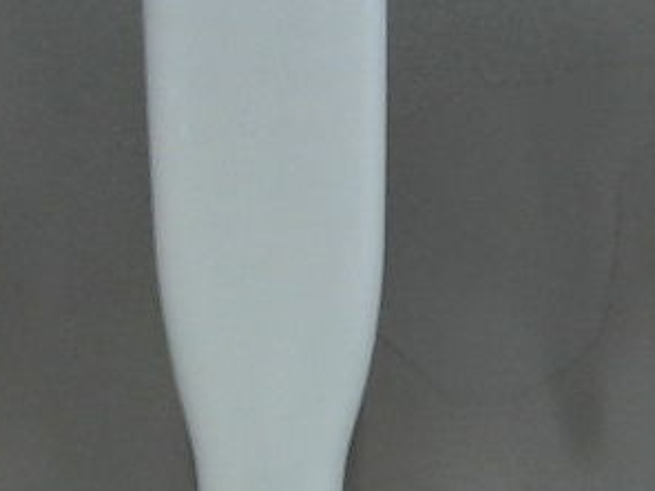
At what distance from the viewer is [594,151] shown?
0.220 m

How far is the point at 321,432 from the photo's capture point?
0.203 metres

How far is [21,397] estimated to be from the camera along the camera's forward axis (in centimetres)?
22.5

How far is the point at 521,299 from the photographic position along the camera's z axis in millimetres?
223

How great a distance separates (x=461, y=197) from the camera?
0.221 meters

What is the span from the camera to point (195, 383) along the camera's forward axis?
197mm

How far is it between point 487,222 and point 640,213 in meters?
0.034

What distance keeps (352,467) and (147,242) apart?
2.63 inches

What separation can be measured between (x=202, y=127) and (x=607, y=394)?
10.8 centimetres

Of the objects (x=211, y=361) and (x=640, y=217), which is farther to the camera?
(x=640, y=217)

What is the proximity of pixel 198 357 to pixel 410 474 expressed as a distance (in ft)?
0.199

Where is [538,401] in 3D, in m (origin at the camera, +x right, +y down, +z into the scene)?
(0.047, 0.035, 0.225)

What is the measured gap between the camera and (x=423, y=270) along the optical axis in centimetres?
22.2

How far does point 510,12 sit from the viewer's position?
0.218m

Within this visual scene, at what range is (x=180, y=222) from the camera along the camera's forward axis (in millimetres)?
190

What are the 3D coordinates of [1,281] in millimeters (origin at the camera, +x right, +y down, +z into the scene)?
(-69, 8, 223)

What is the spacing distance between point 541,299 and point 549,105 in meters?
0.042

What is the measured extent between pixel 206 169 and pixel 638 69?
97 millimetres

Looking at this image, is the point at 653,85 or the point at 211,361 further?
the point at 653,85

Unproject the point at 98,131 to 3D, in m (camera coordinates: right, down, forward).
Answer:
(-0.048, -0.024, 0.220)
